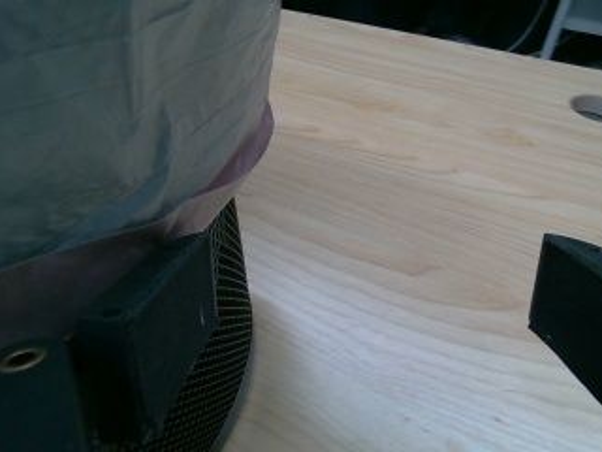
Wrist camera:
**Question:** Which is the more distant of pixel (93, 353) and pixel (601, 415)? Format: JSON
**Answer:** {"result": "pixel (601, 415)"}

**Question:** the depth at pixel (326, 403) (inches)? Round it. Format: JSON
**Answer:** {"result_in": 7}

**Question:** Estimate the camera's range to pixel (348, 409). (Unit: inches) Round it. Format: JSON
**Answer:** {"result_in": 7}

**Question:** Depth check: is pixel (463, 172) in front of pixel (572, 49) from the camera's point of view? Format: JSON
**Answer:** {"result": true}

